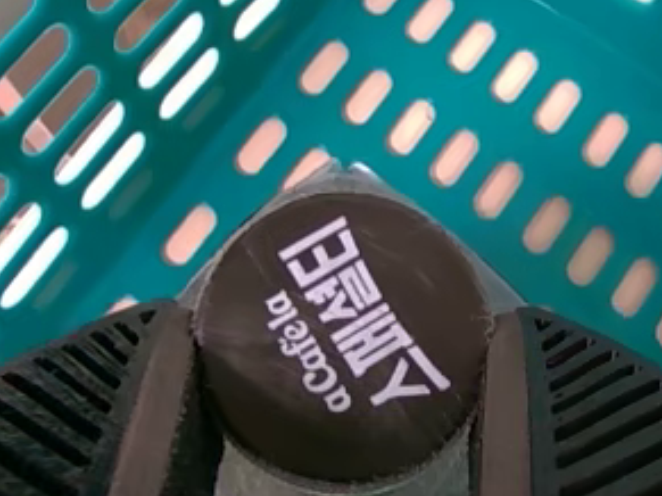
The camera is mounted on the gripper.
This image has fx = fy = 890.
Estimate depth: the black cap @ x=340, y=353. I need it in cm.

11.7 centimetres.

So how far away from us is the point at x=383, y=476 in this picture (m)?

0.112 metres.

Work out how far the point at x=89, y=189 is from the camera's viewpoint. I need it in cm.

24.9 centimetres.

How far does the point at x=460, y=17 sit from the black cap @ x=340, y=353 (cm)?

21.6 centimetres.

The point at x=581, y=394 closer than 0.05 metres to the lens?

Nope.

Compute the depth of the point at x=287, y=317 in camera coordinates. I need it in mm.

119 millimetres.

